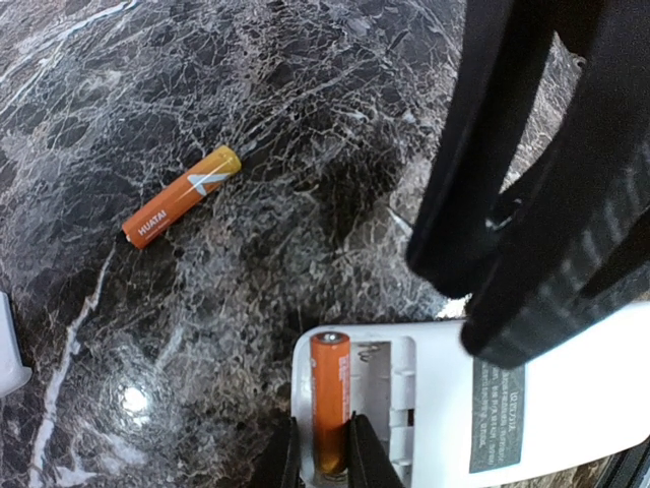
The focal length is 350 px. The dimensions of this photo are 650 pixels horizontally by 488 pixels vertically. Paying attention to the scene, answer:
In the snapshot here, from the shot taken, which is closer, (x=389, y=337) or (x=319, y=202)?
(x=389, y=337)

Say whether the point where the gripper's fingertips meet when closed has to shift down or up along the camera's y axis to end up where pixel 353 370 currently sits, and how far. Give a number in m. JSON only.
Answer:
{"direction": "up", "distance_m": 0.019}

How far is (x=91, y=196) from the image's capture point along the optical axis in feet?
0.35

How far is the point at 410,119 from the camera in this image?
0.423ft

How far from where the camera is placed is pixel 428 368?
8.7 cm

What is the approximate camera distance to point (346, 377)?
83 millimetres

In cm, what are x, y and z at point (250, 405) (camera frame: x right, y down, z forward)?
(-2.1, 5.1, 10.2)

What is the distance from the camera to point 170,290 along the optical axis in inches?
4.12

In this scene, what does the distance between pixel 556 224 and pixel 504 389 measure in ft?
0.24

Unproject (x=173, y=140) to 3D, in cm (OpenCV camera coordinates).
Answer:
(-5.1, -3.7, 11.4)

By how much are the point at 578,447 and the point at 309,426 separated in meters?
0.09

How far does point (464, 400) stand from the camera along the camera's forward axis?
8.4 centimetres

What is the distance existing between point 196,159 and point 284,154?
31 mm

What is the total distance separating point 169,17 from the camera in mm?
124

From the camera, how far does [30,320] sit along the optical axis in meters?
0.09

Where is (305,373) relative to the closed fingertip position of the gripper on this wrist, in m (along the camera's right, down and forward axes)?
(-0.006, -0.017, 0.003)

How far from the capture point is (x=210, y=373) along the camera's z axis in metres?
0.10

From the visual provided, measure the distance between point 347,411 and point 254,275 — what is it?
5.1cm

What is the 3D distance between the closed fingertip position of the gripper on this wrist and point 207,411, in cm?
3.8

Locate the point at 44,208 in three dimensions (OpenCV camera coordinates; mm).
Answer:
(-102, -14, 102)

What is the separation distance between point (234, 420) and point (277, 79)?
0.402 ft

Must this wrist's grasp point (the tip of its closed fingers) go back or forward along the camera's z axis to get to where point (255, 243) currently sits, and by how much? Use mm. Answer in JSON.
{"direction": "forward", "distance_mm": 19}

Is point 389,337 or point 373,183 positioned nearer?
point 389,337

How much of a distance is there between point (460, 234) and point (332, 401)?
5.6cm
